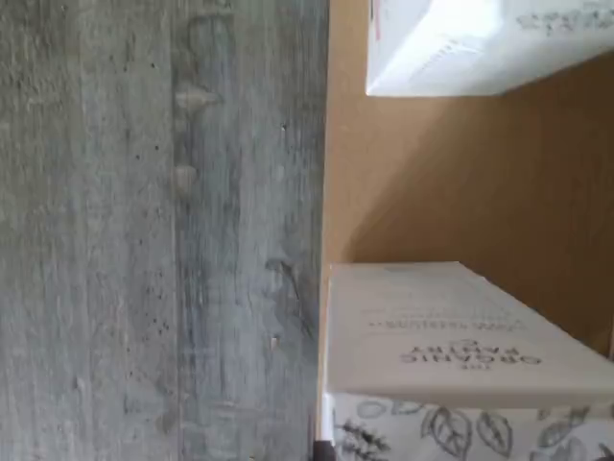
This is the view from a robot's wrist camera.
Between the spot at pixel (x=19, y=295) and the spot at pixel (x=444, y=114), the lens is nearest to the spot at pixel (x=444, y=114).
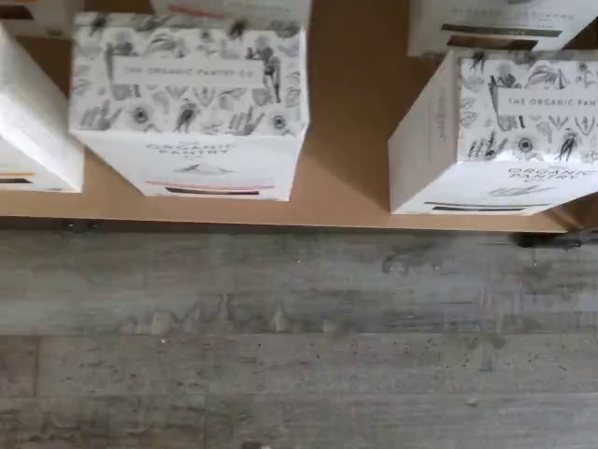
Between the spot at pixel (x=430, y=322) and the spot at pixel (x=583, y=160), the lens is nearest to the spot at pixel (x=583, y=160).
